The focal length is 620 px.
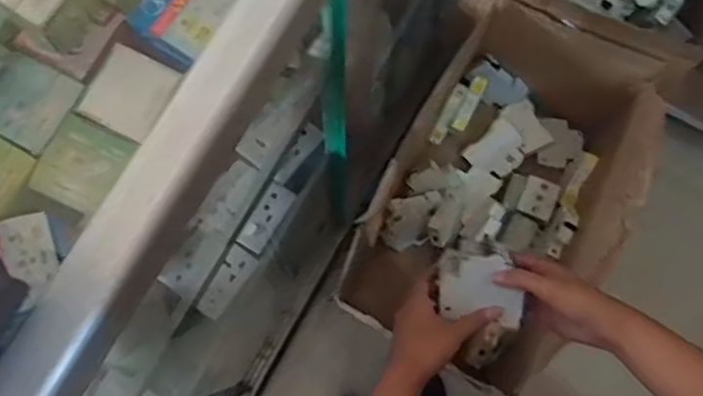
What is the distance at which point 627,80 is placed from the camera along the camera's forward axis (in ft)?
2.675

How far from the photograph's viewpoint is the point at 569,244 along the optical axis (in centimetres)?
81.5

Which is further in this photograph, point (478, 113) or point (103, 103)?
point (478, 113)

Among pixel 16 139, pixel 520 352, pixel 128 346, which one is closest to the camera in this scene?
pixel 16 139

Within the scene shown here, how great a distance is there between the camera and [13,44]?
458 mm

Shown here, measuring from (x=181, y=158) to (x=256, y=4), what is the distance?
8.5 cm

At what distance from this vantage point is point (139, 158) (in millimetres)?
294

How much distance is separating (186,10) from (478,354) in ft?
1.886

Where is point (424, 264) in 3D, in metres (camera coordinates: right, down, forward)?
(0.108, 0.099, 0.918)

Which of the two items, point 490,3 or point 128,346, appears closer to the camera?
point 128,346

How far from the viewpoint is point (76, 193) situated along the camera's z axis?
0.423m

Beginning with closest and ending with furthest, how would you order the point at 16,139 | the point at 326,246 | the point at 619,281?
the point at 16,139 → the point at 326,246 → the point at 619,281

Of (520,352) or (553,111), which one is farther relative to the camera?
(553,111)

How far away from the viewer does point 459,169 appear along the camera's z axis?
3.051 feet

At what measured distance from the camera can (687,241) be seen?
1.698 meters

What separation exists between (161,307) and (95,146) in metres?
0.345

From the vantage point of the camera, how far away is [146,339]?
0.722 meters

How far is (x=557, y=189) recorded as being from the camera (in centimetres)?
85.8

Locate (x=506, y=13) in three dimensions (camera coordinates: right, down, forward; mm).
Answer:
(204, -243, 811)

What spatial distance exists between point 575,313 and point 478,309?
0.084 m

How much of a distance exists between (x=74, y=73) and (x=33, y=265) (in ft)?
0.470

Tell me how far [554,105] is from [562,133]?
0.046m

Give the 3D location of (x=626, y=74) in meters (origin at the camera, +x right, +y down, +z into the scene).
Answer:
(0.357, -0.161, 0.802)
